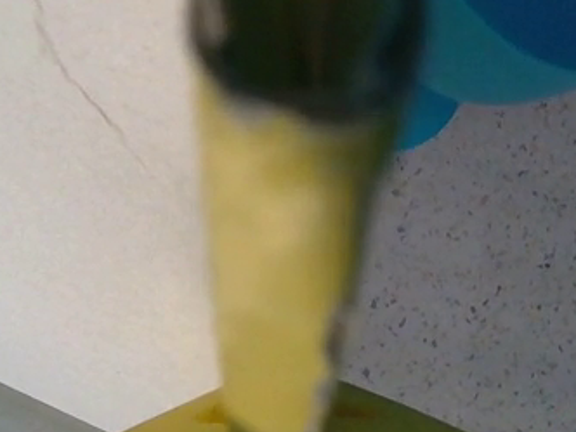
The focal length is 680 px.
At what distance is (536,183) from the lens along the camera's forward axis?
333 millimetres

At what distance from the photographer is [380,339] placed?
319 millimetres

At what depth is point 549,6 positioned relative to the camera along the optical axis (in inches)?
6.26

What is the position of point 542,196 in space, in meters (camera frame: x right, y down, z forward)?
(0.124, -0.010, 0.333)

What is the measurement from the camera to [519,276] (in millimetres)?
330

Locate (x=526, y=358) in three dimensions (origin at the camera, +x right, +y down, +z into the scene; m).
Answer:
(0.113, 0.067, 0.329)

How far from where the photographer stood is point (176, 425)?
7.8 centimetres

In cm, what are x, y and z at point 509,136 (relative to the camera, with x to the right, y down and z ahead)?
(10.8, -3.9, 33.1)

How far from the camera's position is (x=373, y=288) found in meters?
0.32

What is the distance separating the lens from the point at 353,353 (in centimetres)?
31.7

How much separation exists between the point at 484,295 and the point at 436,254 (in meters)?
0.03

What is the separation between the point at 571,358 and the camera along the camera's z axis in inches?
13.08

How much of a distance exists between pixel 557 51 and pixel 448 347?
0.19m

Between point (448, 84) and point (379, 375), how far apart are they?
6.34 inches

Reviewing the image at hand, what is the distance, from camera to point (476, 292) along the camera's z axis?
1.071ft
